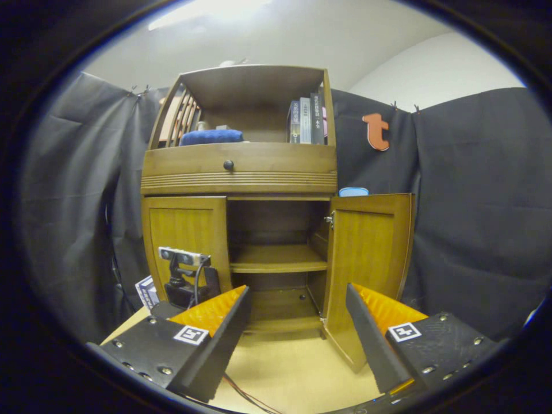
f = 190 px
Prompt: Pick the nearer of pixel [447, 171] and pixel [283, 351].
A: pixel [283, 351]
B: pixel [447, 171]
Response: A

Prompt: Compute the depth of the drawer knob at [229, 166] in camera coordinates.
A: 212.1 centimetres
B: 72.3 centimetres
C: 42.2 centimetres
D: 123.8 centimetres
Response: C

Prompt: Depth of pixel [249, 158] from the viewer?
A: 85.6 centimetres
B: 44.0 centimetres
Response: B

Prompt: I'm wondering how far the drawer knob at [229, 166] is from the blue cushion at [210, 137].
A: 13.5 centimetres
B: 9.0 centimetres
C: 20.3 centimetres
D: 5.9 centimetres
Response: A

